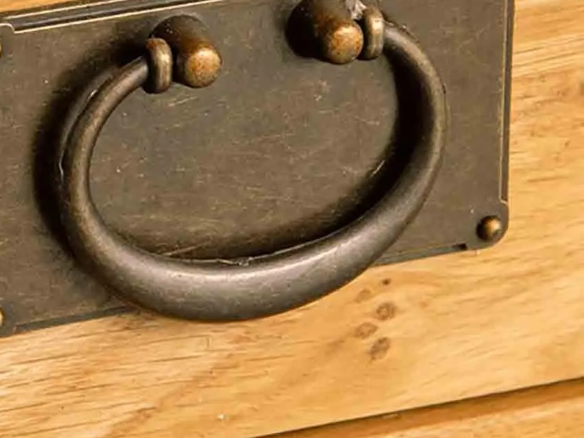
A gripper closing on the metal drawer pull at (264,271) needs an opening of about 61 millimeters.
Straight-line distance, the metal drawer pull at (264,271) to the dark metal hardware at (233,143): 20 millimeters.
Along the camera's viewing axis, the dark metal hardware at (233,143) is 580 millimeters out.
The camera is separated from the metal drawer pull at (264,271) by 579 millimeters.
